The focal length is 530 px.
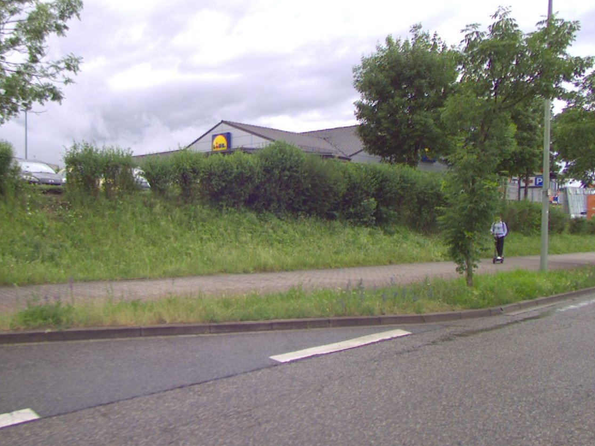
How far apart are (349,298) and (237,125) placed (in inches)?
1311

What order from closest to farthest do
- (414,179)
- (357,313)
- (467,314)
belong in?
1. (357,313)
2. (467,314)
3. (414,179)

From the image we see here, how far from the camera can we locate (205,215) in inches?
728

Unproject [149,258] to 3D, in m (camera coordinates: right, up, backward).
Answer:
(-4.12, -0.95, -14.38)

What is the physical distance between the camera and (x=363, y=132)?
116 feet

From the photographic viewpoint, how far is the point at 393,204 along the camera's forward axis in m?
27.1

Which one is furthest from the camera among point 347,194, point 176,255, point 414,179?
point 414,179

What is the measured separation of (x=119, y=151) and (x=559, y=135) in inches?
602

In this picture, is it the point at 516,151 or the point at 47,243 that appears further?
the point at 516,151

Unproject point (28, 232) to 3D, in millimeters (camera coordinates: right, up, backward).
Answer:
(-7042, -240, -13112)

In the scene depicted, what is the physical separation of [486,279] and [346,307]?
536 cm

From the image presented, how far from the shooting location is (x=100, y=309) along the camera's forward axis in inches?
279

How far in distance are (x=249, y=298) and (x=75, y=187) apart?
31.3ft

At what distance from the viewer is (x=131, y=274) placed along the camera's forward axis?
1272cm

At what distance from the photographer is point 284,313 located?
8.36 meters

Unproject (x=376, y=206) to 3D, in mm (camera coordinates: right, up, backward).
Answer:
(3754, 796, -26667)

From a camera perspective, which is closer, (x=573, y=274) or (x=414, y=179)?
(x=573, y=274)

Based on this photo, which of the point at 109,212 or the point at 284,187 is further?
the point at 284,187

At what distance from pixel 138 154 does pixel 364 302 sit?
1018 centimetres

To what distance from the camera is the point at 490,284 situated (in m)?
12.5

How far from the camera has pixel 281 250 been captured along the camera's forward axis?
18108 millimetres

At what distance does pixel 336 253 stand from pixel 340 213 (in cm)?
657

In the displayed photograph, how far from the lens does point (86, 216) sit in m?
15.3
